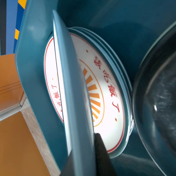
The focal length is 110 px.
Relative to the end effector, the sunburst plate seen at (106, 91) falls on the right.
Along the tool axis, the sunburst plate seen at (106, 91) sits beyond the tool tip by five centimetres.
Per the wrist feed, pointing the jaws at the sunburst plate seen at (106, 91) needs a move up.
